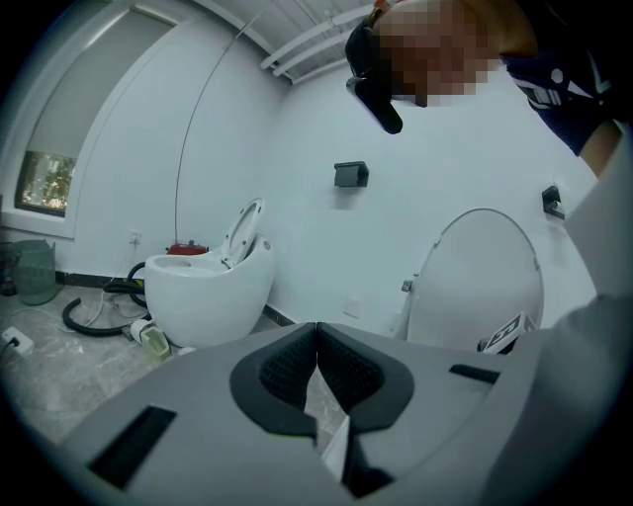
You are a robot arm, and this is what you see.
Is the surface at (400, 335) nearer the camera than the surface at (210, 225) is?
Answer:
yes
I'm trying to figure out if the surface at (206, 254) or the surface at (281, 309) is closer to the camera. Which?
Answer:
the surface at (206, 254)
Is the surface at (226, 183) or is the surface at (216, 328) the farther one from the camera?
Answer:
the surface at (226, 183)
Distance between the surface at (216, 328) and the surface at (400, 335) please
Round it.
Answer:
about 78 centimetres
